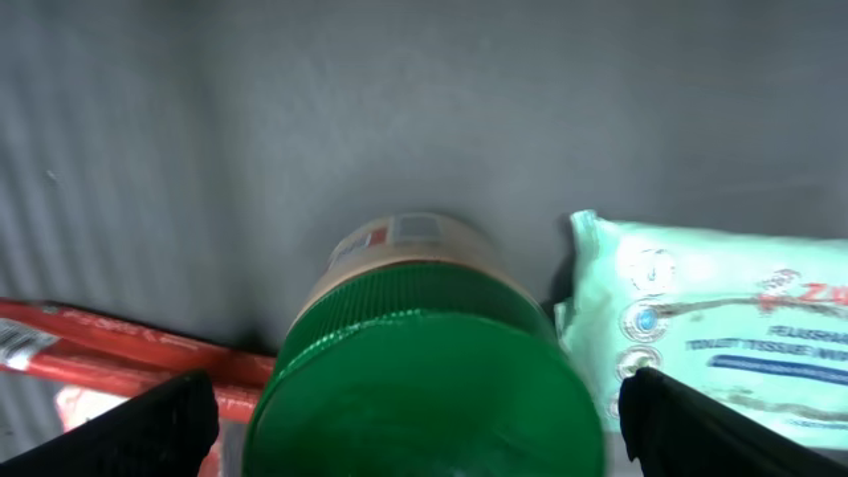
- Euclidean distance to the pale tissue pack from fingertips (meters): 0.099
